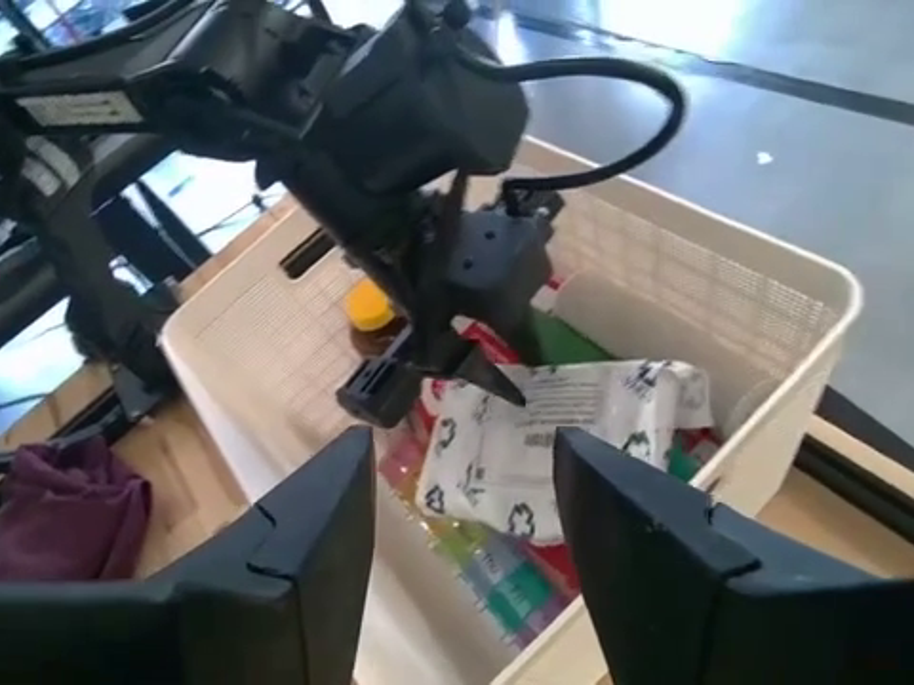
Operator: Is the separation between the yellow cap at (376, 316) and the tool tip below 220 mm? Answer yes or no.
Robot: No
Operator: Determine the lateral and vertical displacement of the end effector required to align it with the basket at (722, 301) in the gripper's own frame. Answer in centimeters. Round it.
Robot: 18 cm right, 6 cm down
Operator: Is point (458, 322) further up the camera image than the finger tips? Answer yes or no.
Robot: Yes
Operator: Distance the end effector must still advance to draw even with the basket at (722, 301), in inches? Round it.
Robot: Approximately 11 in
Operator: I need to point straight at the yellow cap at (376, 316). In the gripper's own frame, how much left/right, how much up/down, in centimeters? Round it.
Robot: 5 cm left, 11 cm down
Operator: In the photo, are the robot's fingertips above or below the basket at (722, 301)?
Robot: Below
